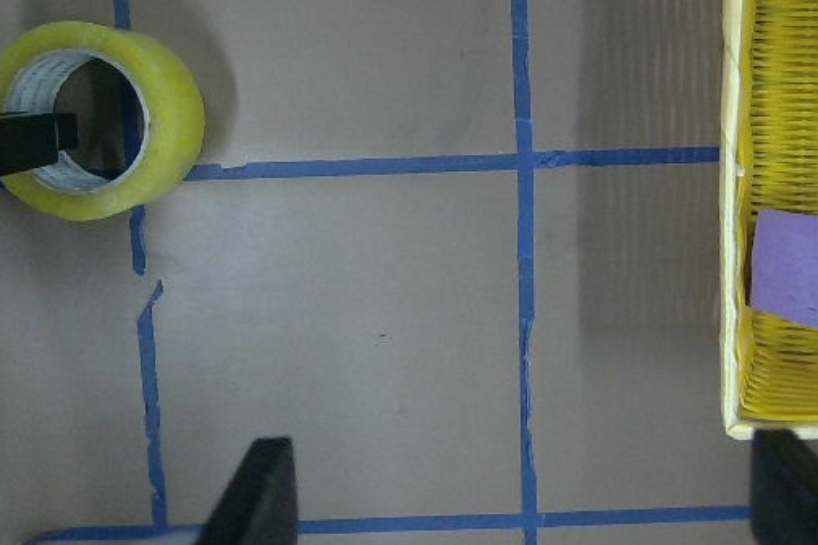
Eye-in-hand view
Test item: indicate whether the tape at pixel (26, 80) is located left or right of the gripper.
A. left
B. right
A.
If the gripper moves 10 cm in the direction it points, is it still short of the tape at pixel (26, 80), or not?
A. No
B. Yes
B.
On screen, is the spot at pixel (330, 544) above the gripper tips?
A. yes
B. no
B.
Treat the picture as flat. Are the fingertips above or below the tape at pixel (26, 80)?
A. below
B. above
A.
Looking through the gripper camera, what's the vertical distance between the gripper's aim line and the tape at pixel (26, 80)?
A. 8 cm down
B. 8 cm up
B.
